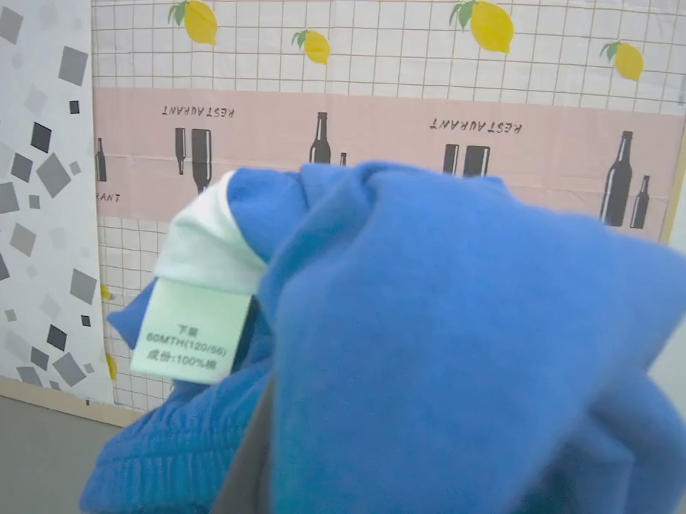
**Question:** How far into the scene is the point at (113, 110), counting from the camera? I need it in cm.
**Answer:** 75 cm

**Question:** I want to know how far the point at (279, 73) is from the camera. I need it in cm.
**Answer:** 69 cm

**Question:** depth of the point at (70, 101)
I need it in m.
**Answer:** 0.76 m

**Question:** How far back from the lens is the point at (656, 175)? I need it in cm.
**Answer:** 66 cm

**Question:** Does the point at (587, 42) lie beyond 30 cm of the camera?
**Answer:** yes

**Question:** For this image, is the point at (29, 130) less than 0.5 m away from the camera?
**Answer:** no

